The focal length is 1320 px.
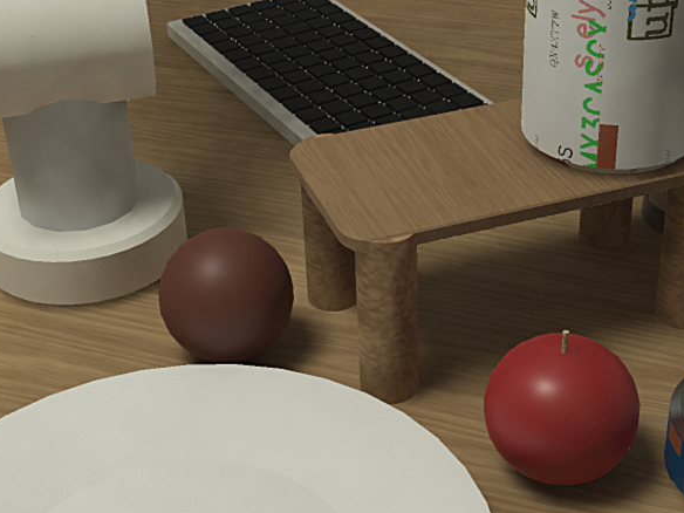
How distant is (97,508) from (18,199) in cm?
21.4

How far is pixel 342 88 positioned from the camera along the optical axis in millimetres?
884

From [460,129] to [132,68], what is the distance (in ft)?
0.549

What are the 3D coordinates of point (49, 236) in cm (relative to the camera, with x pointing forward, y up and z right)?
(70.1, 1.1, -15.6)

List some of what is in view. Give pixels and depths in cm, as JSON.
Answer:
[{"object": "ball", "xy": [226, 295], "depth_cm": 61.6}]

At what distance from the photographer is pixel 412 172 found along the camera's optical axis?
628 millimetres

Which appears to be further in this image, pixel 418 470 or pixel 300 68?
pixel 300 68

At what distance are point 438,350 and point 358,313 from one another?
69 mm

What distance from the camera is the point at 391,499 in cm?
55.6

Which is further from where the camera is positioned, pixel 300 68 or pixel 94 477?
pixel 300 68

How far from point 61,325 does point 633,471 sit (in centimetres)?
30.3

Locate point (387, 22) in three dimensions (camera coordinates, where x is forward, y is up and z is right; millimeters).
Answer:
(1020, 181, 35)

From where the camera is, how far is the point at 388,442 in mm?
582

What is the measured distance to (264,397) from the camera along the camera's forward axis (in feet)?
2.010

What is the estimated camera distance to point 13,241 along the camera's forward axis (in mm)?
697

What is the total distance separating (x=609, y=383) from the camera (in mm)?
546

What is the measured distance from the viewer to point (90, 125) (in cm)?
67.7
